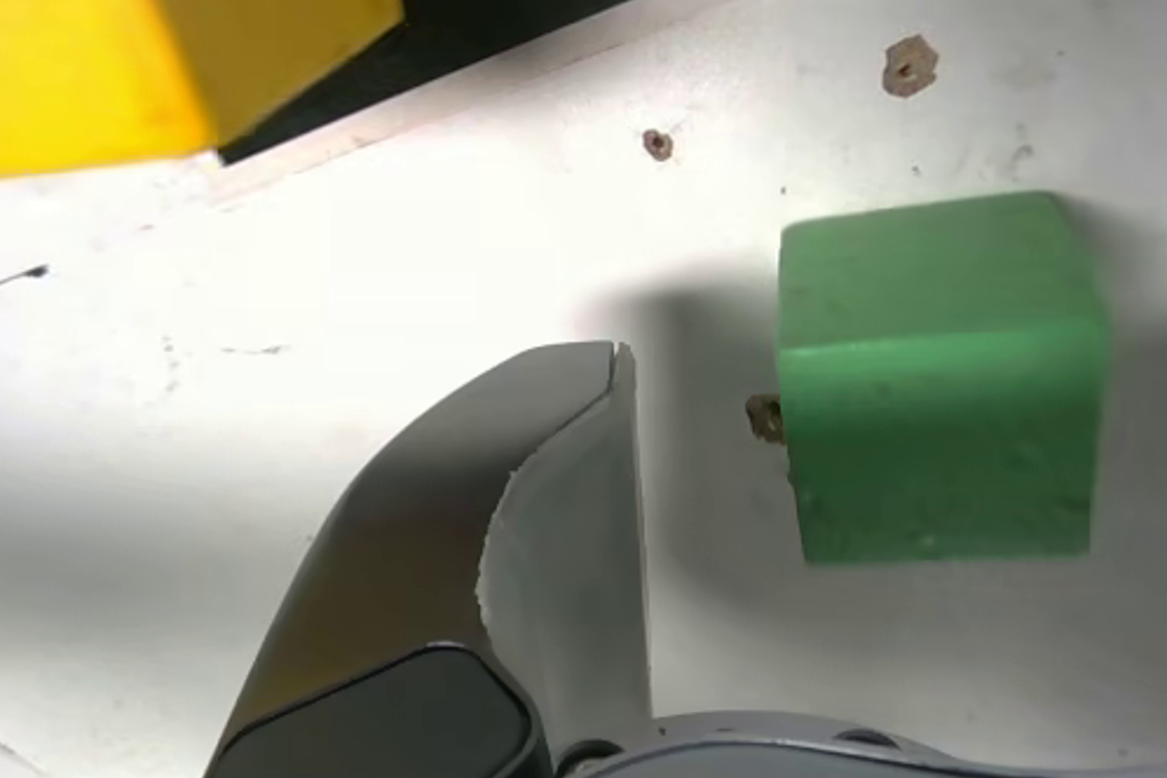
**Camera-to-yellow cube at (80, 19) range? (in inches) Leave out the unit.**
2.5

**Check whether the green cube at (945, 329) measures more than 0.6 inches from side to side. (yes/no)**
yes

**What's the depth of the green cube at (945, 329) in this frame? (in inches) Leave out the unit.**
4.3

